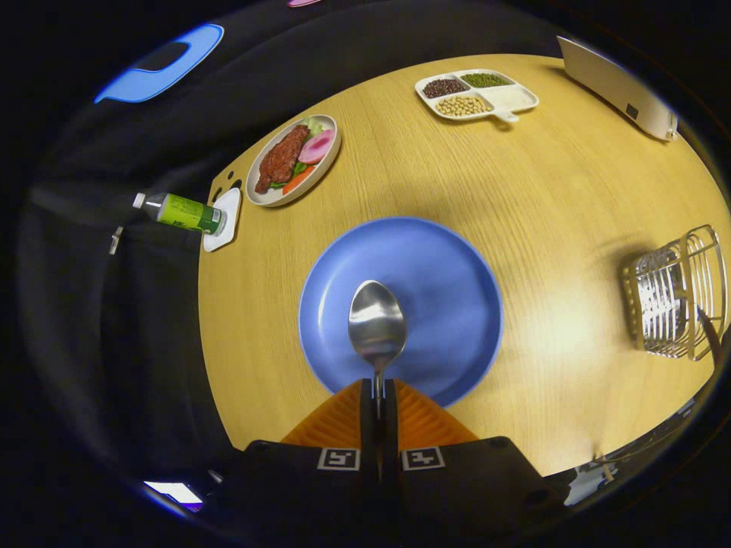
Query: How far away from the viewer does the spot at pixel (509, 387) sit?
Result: Approximately 164 millimeters.
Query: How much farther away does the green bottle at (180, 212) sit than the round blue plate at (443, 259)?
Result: Approximately 155 millimeters.
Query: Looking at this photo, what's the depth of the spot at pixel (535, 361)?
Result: Approximately 158 millimeters.
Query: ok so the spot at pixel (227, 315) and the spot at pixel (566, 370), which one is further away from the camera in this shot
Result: The spot at pixel (227, 315).
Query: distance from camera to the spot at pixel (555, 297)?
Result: Approximately 162 millimeters.
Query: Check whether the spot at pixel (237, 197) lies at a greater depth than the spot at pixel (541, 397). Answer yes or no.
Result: Yes.
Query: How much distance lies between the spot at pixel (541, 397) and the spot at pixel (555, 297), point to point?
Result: Approximately 99 millimeters.
